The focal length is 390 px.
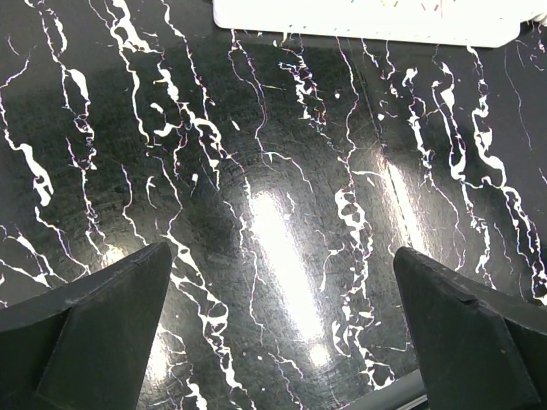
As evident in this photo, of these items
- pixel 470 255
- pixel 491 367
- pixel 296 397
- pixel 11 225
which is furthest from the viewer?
pixel 470 255

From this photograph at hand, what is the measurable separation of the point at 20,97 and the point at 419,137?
360mm

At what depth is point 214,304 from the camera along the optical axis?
0.35m

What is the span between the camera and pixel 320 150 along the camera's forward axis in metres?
0.37

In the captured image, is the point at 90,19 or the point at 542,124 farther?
the point at 542,124

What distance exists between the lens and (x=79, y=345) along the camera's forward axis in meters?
0.09

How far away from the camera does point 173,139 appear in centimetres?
34.4

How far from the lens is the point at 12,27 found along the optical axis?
320mm

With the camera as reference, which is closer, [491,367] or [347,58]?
[491,367]

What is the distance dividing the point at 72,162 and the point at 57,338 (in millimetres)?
288

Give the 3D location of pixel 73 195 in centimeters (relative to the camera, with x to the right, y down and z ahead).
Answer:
(-16.6, -0.8, 33.0)

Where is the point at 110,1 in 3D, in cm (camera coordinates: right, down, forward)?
(-13.8, -17.3, 33.4)

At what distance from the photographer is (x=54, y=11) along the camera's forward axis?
0.33m

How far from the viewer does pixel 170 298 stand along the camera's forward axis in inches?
13.59

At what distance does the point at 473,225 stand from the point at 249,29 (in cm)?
29.9

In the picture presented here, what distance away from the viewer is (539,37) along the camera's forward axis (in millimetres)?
417

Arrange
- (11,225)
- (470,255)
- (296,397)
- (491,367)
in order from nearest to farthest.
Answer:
(491,367), (11,225), (296,397), (470,255)

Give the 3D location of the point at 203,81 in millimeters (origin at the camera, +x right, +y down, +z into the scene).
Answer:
(-62, -110, 349)

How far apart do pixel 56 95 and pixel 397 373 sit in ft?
1.33

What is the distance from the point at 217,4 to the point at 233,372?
1.054 ft

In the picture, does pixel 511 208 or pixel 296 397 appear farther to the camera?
pixel 511 208

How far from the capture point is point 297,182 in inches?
14.41

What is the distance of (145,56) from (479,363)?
34.0 centimetres
